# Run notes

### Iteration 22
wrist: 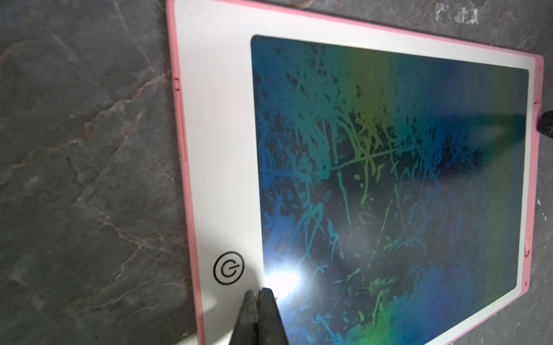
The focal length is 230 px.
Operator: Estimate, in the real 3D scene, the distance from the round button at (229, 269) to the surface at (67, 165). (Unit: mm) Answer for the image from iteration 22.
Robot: Around 63 millimetres.
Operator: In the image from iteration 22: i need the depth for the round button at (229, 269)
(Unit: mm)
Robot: I'd say 89 millimetres.

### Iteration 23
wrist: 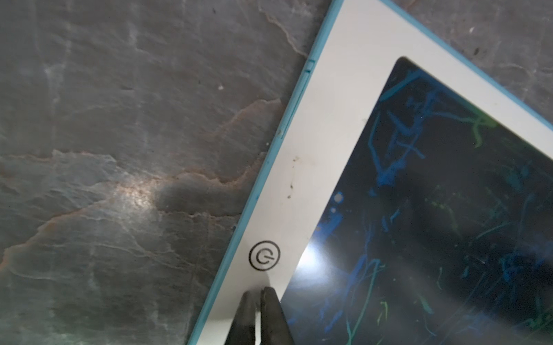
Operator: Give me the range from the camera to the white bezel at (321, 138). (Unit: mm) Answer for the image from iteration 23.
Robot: Its depth is about 89 millimetres.
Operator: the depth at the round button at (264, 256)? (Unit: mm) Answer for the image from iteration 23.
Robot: It's 93 millimetres away.
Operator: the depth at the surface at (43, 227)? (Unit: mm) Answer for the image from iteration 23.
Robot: That's 74 millimetres.
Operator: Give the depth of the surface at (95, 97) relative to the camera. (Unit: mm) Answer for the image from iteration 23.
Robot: 71 millimetres from the camera.
